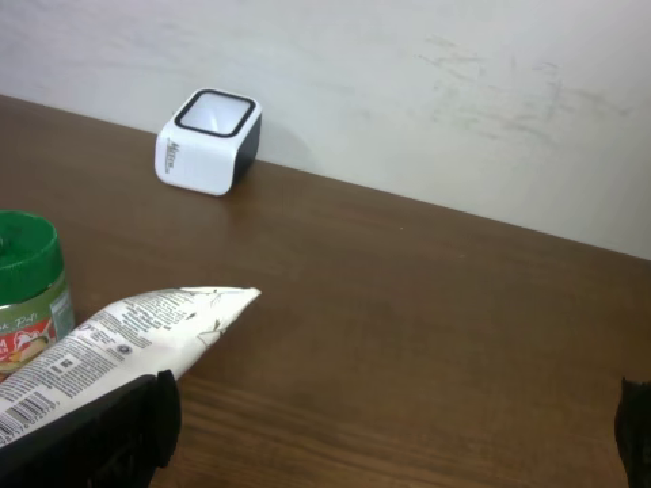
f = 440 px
If the robot grabbed at the view's centre and missed the barcode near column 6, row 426, on which side of the barcode did that attempt land, left or right?

Right.

If the robot kept only the right half of the image, would the barcode still be visible?

No.

If a scanner read this picture from top to bottom, which of the green round lid or the barcode would get scanned last?

The barcode.

